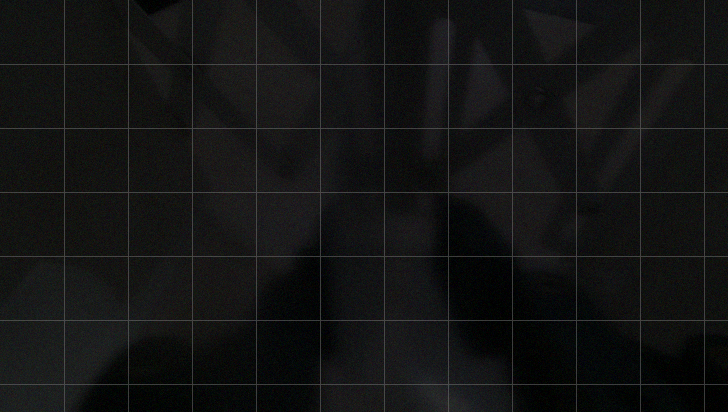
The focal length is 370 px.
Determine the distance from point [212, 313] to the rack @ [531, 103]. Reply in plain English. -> From point [212, 313] to the rack @ [531, 103] it is 6.9 inches.
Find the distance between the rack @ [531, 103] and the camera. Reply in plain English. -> The rack @ [531, 103] is at a depth of 5.2 inches.
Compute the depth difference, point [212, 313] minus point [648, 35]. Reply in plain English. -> Relative to the camera, point [212, 313] is deeper than point [648, 35] by 3.0 inches.
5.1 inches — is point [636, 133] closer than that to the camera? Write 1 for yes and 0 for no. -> 0
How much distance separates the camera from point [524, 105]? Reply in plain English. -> Point [524, 105] appears at a camera distance of 5.2 inches.
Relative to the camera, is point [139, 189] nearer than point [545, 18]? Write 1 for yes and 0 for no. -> 1
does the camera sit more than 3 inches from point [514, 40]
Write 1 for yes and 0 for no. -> 1
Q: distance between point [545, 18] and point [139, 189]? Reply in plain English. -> Between point [545, 18] and point [139, 189], the distance is 14.9 inches.
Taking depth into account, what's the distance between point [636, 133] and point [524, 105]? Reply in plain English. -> From point [636, 133] to point [524, 105] it is 7.0 inches.
